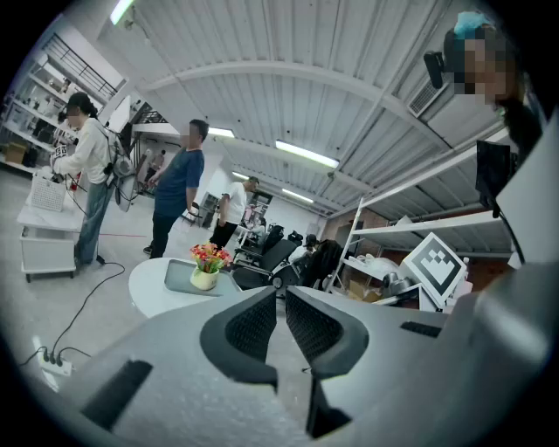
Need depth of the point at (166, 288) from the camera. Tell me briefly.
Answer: The scene depth at the point at (166, 288) is 1 foot.
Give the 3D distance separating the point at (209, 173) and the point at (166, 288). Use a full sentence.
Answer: The real-world distance between the point at (209, 173) and the point at (166, 288) is approximately 16 feet.
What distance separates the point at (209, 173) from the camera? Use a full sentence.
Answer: In camera coordinates, the point at (209, 173) has a depth of 14 feet.
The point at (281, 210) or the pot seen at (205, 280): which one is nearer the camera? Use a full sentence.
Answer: Comparing how far the point at (281, 210) and the pot seen at (205, 280) are from the camera, the nearer is the pot seen at (205, 280).
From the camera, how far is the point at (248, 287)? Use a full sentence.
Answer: The z-distance from the camera to the point at (248, 287) is 4 feet.
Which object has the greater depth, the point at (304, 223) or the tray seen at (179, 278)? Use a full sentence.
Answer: In this photo, of the point at (304, 223) and the tray seen at (179, 278), the more distant one is the point at (304, 223).
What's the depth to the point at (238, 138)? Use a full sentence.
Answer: The photo places the point at (238, 138) at a depth of 10 feet.
